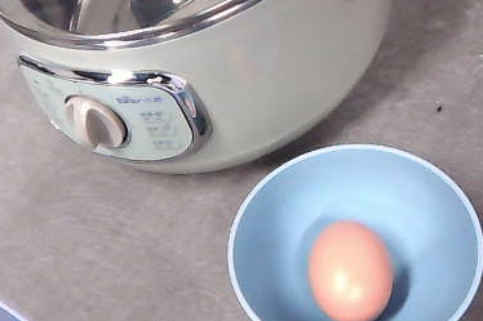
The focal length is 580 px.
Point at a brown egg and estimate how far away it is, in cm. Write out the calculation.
Position in the image: (350, 272)
Edge pixels: (308, 273), (394, 273)
Apparent size = 394 - 308 = 86 px
Actual size ≈ 4.4 cm
Depth = focal length * actual size / apparent size = 580 * 4.4 / 86 = 29.7 cm
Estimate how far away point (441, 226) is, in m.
0.302
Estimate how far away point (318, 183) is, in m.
0.329
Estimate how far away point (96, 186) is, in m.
0.428
